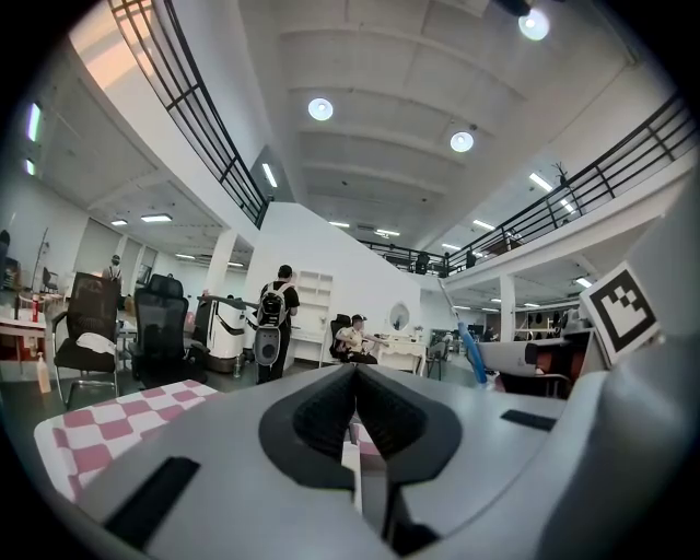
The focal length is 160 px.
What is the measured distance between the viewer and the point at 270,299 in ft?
6.231

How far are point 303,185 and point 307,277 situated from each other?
4531 mm

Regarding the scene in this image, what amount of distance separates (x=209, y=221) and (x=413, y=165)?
6.093 m

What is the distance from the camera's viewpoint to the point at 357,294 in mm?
3409

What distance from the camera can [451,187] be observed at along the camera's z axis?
5121mm

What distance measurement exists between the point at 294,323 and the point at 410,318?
95.82 inches

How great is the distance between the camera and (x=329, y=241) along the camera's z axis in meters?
3.625

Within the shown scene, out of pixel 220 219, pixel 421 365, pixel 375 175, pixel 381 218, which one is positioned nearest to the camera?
pixel 220 219

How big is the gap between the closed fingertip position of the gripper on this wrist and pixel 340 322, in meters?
3.053

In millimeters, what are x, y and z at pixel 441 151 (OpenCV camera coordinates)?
(2713, -4014, 3929)

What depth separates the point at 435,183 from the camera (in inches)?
200.96

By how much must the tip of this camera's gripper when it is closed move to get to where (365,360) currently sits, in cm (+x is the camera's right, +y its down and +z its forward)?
(20.0, 117.7, 235.0)

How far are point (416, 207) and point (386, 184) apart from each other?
1.656 metres

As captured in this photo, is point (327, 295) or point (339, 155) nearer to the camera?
point (327, 295)

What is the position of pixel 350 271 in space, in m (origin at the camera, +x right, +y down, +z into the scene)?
(-0.043, -0.224, 3.507)

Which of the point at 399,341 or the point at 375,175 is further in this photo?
the point at 375,175

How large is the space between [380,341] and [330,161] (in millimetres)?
5819

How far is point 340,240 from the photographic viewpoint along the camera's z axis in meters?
3.663

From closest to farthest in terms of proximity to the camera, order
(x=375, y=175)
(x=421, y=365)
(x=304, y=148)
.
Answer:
(x=421, y=365) < (x=304, y=148) < (x=375, y=175)

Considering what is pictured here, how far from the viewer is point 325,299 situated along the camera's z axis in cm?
327.4

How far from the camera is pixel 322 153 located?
4.704 meters

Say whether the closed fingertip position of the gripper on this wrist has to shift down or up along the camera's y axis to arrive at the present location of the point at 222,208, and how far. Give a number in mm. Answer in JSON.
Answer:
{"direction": "up", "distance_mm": 1339}

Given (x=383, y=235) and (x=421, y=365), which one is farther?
(x=383, y=235)

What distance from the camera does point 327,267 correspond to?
346.9 centimetres

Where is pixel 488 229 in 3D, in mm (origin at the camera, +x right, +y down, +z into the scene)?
(5660, -2225, 5606)

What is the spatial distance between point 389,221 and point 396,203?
1135mm

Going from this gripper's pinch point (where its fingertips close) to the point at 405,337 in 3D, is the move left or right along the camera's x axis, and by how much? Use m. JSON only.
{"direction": "right", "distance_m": 1.033}
